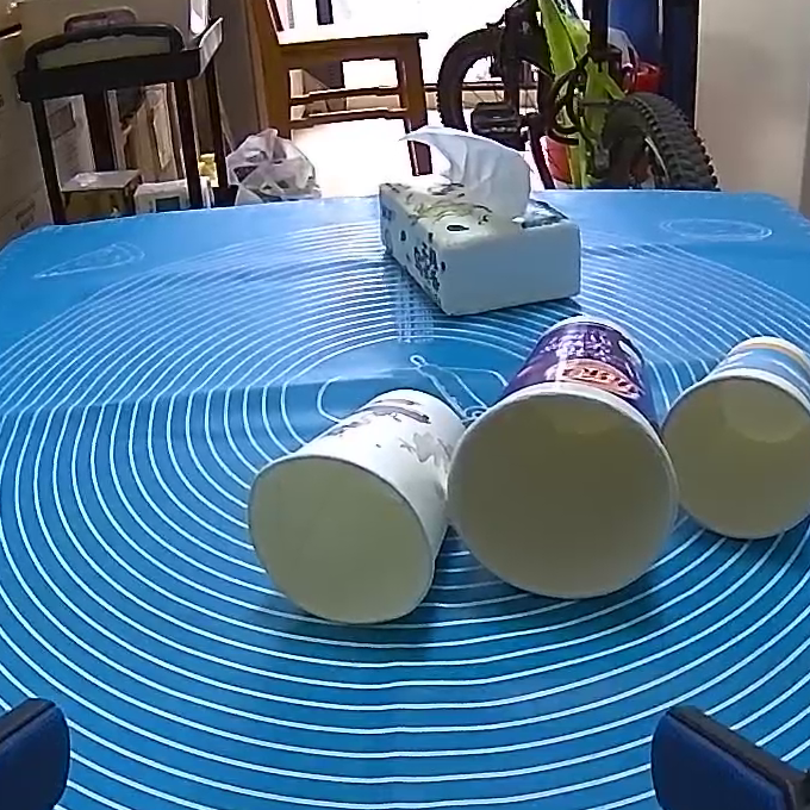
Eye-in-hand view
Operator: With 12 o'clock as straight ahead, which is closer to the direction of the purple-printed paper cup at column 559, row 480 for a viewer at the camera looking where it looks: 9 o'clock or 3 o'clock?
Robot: 3 o'clock
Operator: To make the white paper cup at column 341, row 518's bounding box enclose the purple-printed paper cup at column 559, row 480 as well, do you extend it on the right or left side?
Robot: right
